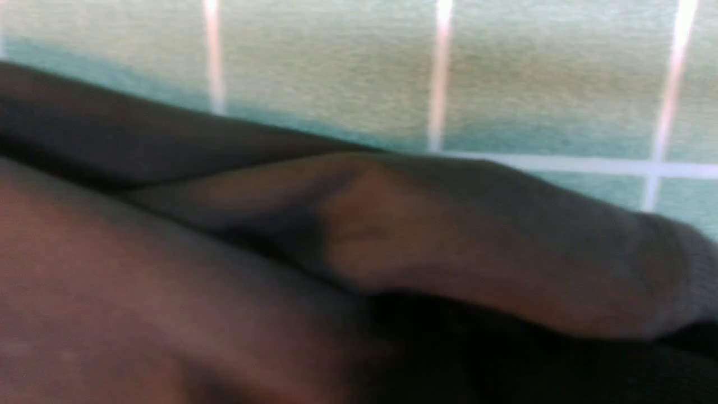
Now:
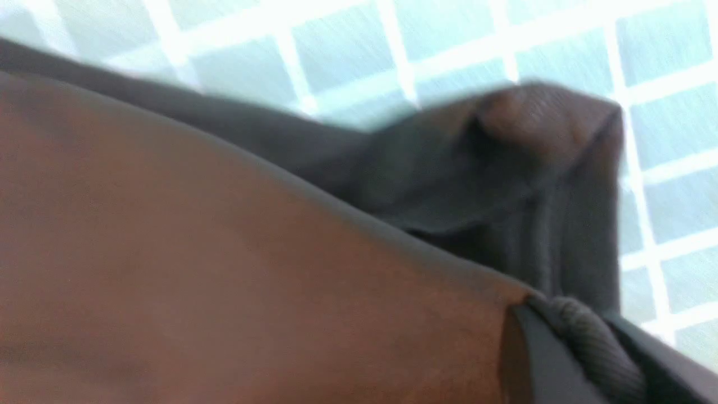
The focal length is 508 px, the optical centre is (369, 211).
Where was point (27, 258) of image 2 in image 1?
out of view
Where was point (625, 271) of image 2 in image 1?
out of view
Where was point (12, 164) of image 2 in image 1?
out of view
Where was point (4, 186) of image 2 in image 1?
out of view
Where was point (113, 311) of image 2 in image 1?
out of view
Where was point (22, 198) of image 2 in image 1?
out of view
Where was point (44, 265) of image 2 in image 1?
out of view
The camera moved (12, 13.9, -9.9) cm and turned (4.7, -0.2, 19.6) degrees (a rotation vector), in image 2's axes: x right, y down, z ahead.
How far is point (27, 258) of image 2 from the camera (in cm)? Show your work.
Same point in image 1: out of view, so can't triangulate
Estimated depth ≈ 22.0 cm
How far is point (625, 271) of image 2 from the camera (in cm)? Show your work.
Same point in image 1: out of view, so can't triangulate
Estimated depth ≈ 24.4 cm
